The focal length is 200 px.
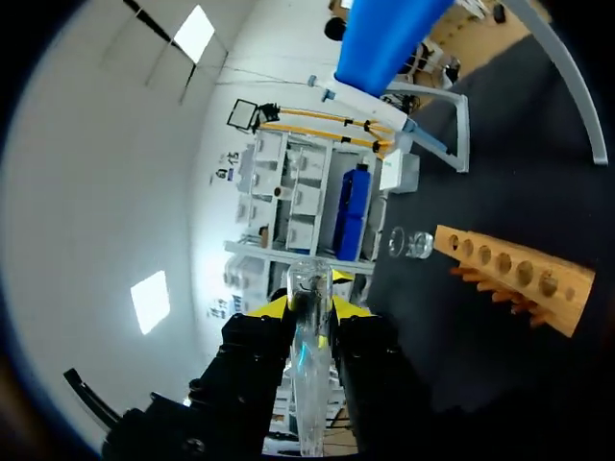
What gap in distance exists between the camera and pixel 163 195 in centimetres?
180.9

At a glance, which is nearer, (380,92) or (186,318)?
(380,92)

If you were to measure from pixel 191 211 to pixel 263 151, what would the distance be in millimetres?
1427

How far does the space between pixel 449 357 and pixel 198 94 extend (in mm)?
2984

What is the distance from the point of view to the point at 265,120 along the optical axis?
1.927 m

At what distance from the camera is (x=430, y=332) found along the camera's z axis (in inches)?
12.21

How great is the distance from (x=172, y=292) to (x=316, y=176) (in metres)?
2.338

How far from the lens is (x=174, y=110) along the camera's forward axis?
61.85 inches

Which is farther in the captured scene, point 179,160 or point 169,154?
point 179,160

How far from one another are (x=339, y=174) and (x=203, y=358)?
3950 millimetres

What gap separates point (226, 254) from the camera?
2.460m

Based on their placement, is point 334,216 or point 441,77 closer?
point 441,77

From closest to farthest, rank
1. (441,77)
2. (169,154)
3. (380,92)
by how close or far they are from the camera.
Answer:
(380,92) → (441,77) → (169,154)

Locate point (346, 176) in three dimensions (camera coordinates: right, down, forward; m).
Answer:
(0.383, -0.528, 2.166)

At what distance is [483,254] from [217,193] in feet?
8.604

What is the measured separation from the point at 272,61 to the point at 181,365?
470.0 cm

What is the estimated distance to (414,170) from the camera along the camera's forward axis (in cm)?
47.4

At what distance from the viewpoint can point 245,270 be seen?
1.954 m

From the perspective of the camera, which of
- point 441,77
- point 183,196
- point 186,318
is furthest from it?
point 186,318

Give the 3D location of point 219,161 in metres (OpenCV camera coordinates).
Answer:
(-1.161, -0.790, 2.294)

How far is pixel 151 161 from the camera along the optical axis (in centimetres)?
148.2

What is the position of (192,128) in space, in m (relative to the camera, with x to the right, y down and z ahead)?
(-1.492, -1.206, 2.020)

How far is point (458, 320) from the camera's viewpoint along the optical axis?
0.245 metres
